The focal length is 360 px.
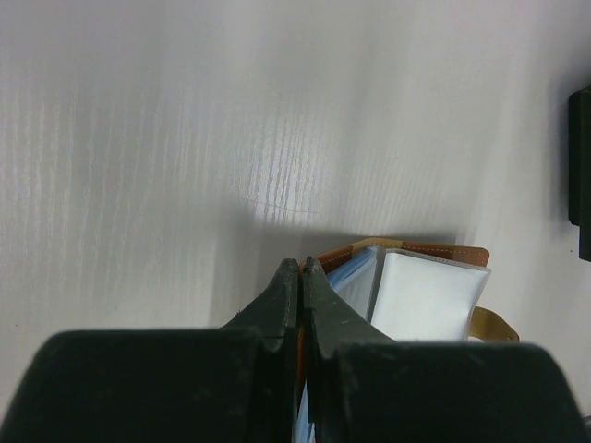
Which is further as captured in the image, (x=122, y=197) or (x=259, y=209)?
(x=259, y=209)

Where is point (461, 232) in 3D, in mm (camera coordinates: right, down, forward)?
(104, 6, 233)

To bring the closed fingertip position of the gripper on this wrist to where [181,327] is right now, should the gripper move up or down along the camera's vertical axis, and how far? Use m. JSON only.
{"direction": "down", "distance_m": 0.031}

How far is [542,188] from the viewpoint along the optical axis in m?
0.26

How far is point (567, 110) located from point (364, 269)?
186 mm

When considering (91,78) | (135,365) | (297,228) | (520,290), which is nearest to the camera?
(135,365)

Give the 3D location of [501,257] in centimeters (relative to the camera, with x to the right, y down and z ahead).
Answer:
(14.5, 2.5, 25.7)

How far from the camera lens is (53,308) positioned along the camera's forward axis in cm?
14.7

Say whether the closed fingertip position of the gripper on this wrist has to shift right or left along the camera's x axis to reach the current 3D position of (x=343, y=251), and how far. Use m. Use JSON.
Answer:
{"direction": "right", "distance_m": 0.022}

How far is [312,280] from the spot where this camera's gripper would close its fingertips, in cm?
3.4

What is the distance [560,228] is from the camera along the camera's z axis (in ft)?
0.91

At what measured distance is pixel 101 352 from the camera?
33 millimetres

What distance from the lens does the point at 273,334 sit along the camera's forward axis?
0.07 m

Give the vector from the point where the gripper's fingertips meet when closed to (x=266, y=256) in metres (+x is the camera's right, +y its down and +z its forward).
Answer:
(-0.018, -0.002, 0.031)

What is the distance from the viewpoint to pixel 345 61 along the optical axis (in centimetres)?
16.8

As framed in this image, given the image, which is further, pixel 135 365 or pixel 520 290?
pixel 520 290

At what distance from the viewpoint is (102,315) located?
15.6 cm

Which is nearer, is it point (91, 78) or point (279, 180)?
point (91, 78)

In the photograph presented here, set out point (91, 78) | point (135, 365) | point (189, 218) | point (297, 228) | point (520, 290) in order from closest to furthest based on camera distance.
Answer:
point (135, 365) < point (91, 78) < point (189, 218) < point (297, 228) < point (520, 290)

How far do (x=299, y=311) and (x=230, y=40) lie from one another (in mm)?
114

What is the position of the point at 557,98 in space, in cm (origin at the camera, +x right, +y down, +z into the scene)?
(16.9, -8.2, 23.5)

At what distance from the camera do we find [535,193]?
25.3 centimetres

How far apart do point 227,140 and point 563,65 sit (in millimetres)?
222

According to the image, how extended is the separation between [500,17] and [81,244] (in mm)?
239

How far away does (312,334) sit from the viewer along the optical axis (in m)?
0.07

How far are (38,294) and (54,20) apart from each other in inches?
4.03

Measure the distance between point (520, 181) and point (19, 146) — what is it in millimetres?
275
